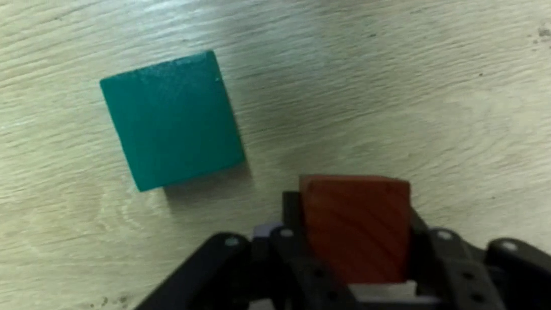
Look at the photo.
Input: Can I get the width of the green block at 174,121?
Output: I'd say 0.049m.
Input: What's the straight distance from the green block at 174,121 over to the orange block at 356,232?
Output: Best guess: 0.088m.
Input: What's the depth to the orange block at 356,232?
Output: The camera is 0.138m from the orange block at 356,232.
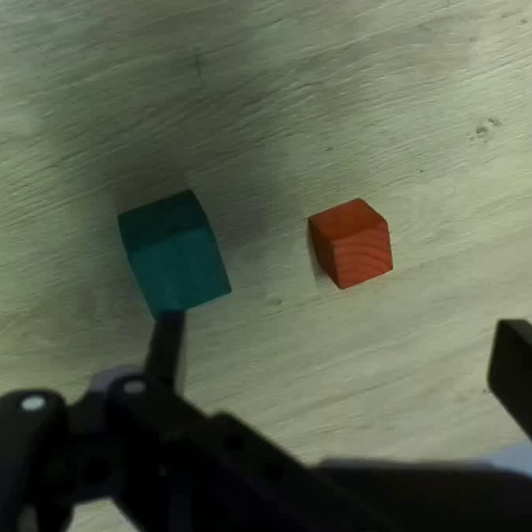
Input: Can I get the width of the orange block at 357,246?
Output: I'd say 0.052m.
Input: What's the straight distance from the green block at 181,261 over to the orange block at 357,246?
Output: Best guess: 0.118m.
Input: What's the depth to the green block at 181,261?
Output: The camera is 0.317m from the green block at 181,261.
